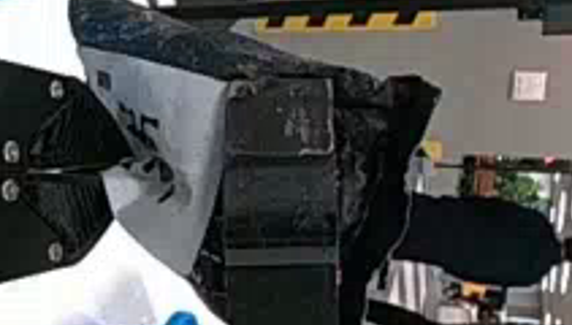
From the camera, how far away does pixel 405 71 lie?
8.152 ft

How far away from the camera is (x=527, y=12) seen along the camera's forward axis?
1.475 m

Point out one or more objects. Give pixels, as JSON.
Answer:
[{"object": "black packet", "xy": [153, 52]}]

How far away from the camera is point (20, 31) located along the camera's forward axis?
0.437 metres

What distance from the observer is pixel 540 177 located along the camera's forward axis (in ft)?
23.590

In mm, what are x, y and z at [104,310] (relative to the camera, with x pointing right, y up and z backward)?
(-166, -136, -542)

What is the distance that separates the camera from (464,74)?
7.909 ft

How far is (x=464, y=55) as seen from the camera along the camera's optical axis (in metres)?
2.364

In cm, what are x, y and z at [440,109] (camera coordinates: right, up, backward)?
(67.3, 23.0, -252.9)

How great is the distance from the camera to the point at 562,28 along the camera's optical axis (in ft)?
5.230

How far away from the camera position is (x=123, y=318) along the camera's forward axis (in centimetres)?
56.8

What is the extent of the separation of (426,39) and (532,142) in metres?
0.642
